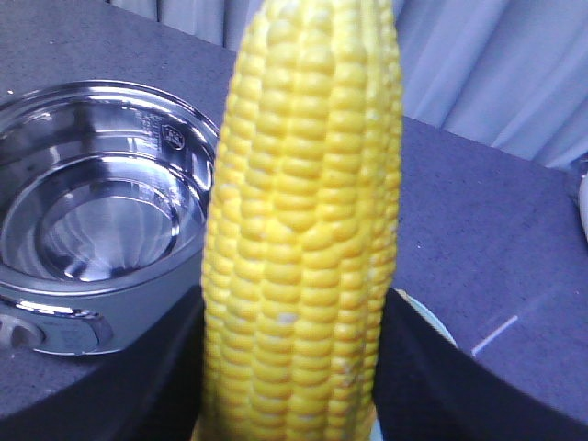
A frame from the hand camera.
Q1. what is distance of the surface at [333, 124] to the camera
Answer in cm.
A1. 8.5

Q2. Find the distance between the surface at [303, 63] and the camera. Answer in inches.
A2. 3.3

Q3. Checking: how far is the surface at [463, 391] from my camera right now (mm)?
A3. 71

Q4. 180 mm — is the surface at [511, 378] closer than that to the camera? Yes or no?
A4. No

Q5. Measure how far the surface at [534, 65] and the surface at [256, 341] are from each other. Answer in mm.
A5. 659

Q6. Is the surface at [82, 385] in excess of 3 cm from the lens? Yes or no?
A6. Yes

